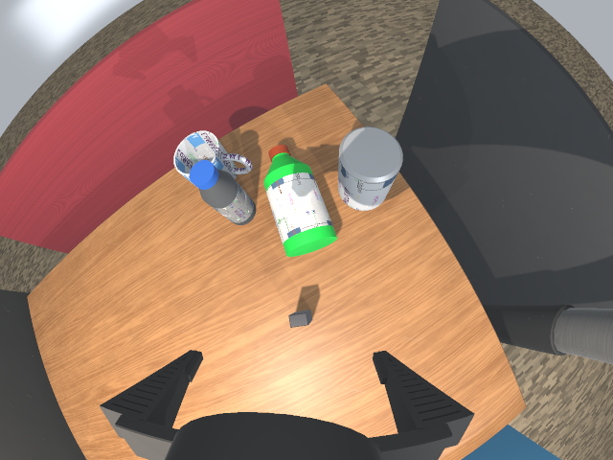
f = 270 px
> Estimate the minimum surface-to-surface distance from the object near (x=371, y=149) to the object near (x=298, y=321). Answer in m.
0.154m
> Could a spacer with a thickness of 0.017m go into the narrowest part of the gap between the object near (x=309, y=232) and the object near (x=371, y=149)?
yes
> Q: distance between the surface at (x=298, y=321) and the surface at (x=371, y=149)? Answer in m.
0.211m
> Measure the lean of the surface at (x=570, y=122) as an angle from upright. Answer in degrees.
0°
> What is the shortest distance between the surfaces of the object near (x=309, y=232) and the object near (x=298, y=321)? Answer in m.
0.074m
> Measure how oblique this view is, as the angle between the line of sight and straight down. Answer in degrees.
14°
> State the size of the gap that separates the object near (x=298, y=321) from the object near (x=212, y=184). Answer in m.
0.147m
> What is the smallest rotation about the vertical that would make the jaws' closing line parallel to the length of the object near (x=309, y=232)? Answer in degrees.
72°
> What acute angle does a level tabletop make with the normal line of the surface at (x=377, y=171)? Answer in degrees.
90°
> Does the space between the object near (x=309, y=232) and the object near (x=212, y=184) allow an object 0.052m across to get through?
no
